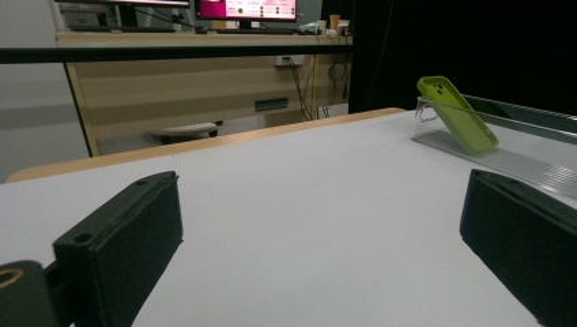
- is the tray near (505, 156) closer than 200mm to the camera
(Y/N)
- N
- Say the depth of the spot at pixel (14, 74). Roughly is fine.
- 1047mm
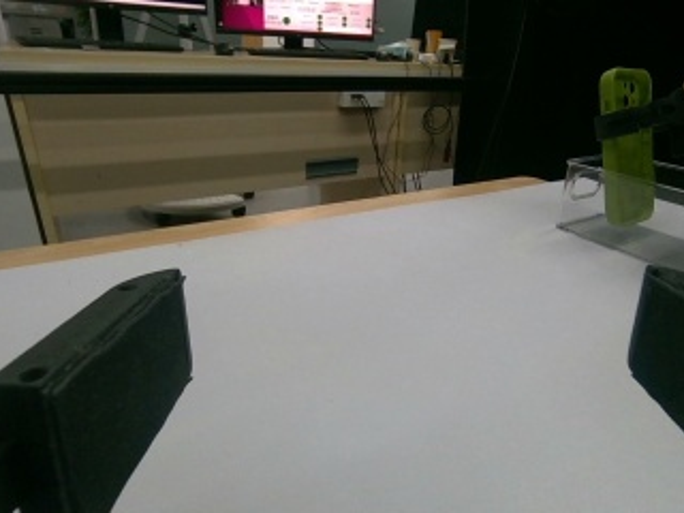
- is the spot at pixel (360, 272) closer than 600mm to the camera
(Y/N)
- Y
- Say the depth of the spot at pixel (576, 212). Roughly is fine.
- 476mm
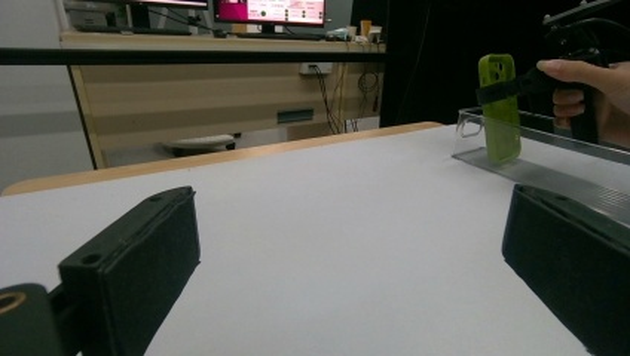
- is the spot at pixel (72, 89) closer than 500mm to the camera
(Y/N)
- N
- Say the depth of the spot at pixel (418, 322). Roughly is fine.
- 209mm
